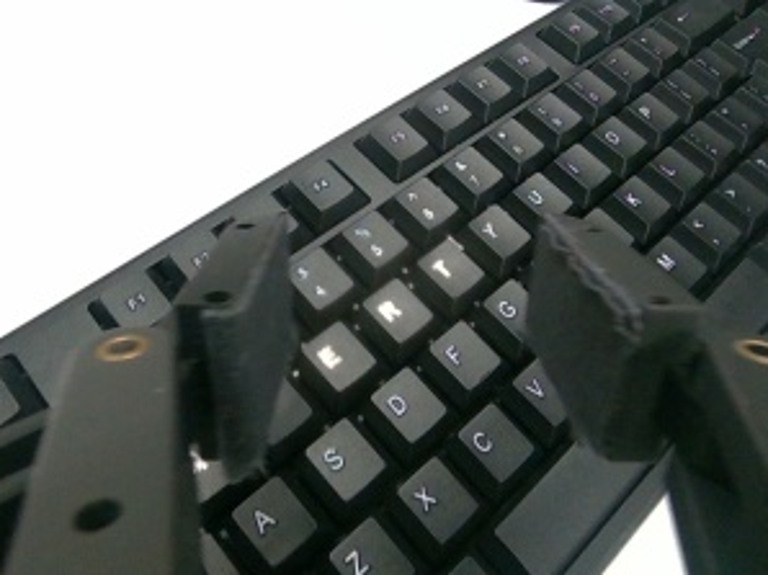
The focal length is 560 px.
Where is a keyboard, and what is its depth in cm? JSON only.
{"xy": [697, 122], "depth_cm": 18.6}
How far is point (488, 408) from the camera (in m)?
0.13
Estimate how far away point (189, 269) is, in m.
0.14
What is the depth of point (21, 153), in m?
0.17
